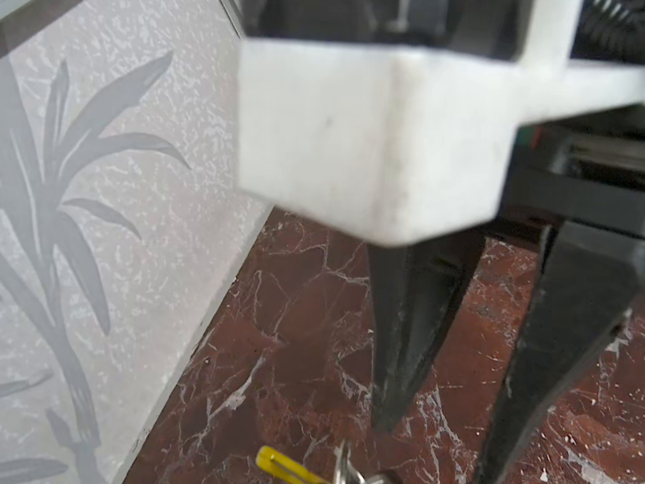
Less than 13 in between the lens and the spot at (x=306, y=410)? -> no
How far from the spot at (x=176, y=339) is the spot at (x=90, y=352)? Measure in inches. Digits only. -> 4.5
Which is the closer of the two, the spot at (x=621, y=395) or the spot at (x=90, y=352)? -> spot at (x=621, y=395)
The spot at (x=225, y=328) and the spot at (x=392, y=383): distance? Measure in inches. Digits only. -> 18.4
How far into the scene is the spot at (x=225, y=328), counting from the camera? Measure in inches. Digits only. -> 22.7
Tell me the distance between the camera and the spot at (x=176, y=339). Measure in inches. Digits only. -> 23.7
